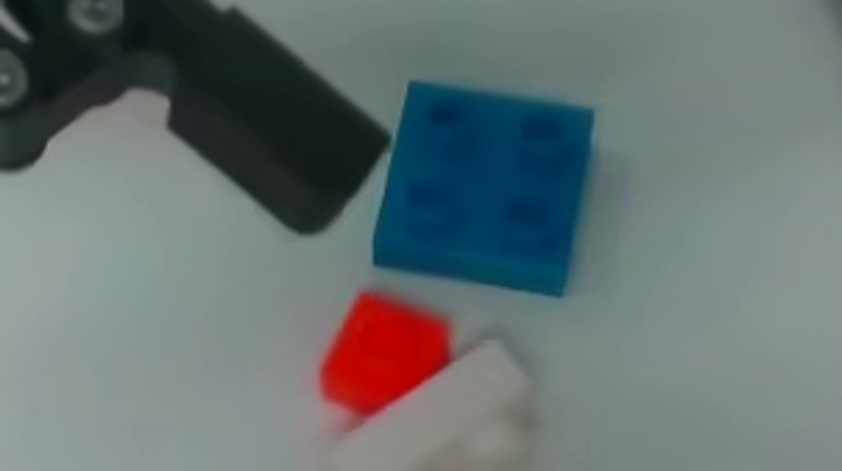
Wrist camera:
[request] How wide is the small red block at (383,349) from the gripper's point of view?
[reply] About 0.015 metres
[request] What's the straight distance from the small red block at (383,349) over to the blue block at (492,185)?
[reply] About 0.034 metres
